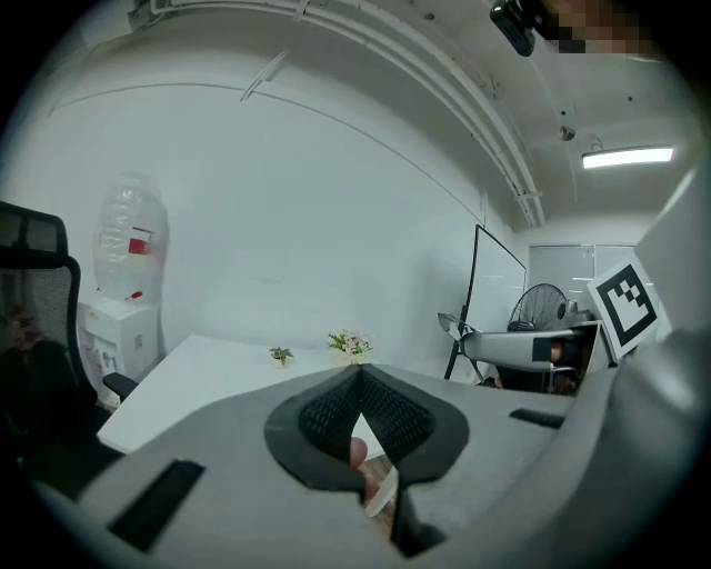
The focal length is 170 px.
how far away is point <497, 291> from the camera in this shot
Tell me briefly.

About 117.4 cm.

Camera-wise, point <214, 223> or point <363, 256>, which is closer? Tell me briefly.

Point <214, 223>, it seems.

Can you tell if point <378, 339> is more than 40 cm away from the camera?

Yes.

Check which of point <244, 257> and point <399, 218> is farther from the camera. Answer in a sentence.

I'd go with point <399, 218>.

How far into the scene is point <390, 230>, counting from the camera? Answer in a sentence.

Point <390, 230> sits about 106.7 cm away.

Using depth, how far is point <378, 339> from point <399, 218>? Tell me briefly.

Around 83.5 cm.

